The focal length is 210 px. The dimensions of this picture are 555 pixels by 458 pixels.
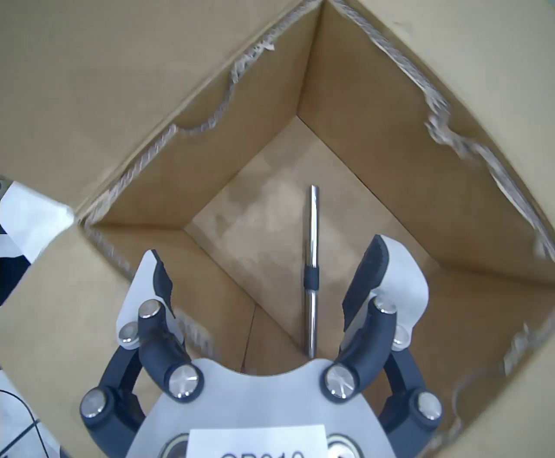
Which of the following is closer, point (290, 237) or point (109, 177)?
point (109, 177)

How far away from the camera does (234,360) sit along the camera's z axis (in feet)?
0.501

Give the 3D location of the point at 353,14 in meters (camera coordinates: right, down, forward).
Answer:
(0.058, -0.143, 0.131)

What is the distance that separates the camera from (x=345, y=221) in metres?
0.281

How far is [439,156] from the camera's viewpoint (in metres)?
0.154

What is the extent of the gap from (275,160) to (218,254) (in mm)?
145

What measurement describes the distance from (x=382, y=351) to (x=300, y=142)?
0.260m

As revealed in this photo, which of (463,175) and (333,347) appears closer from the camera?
(463,175)

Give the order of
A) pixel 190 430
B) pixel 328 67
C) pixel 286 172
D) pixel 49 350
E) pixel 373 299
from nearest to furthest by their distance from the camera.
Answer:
pixel 190 430 → pixel 373 299 → pixel 49 350 → pixel 328 67 → pixel 286 172

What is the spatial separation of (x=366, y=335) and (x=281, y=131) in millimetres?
264

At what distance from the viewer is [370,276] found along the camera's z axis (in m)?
0.087

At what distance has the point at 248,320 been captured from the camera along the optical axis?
22.1cm

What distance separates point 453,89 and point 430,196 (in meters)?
0.096

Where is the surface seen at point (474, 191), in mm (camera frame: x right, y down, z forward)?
(158, -26, 150)

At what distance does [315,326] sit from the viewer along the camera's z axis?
267 mm

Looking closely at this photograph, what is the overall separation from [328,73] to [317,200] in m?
0.135

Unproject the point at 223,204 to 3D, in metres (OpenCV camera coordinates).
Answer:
(-0.060, -0.026, 0.278)

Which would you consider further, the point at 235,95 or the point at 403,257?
the point at 235,95

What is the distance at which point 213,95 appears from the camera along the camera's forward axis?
137mm

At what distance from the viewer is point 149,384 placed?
12.6 centimetres

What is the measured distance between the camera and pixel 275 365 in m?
0.194

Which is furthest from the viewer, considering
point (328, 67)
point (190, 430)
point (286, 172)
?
point (286, 172)

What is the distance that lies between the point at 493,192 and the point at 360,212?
147mm
